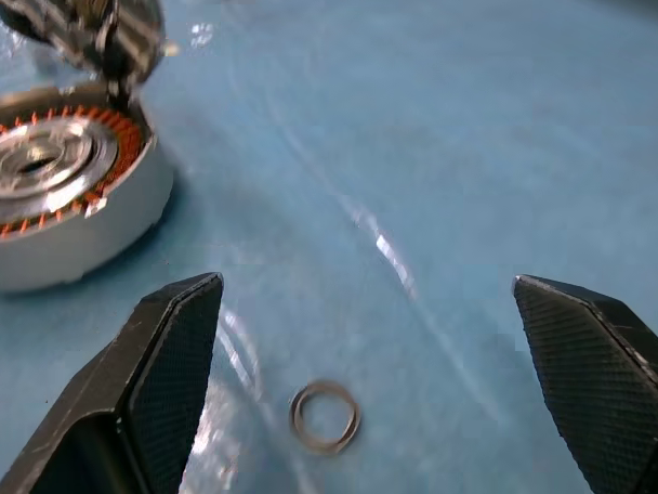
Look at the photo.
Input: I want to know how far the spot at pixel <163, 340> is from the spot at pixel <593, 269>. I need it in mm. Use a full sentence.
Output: Taking depth into account, the spot at pixel <163, 340> and the spot at pixel <593, 269> are 158mm apart.
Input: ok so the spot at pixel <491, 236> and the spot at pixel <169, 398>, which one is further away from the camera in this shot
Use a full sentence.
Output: As for the spot at pixel <491, 236> and the spot at pixel <169, 398>, the farther away is the spot at pixel <491, 236>.
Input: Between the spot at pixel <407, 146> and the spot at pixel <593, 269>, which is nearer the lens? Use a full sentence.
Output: Of the spot at pixel <407, 146> and the spot at pixel <593, 269>, the one nearer the lens is the spot at pixel <593, 269>.
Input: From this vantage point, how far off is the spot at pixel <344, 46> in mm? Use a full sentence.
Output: The spot at pixel <344, 46> is at a depth of 279mm.
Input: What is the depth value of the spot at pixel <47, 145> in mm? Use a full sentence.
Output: The spot at pixel <47, 145> sits 170mm from the camera.
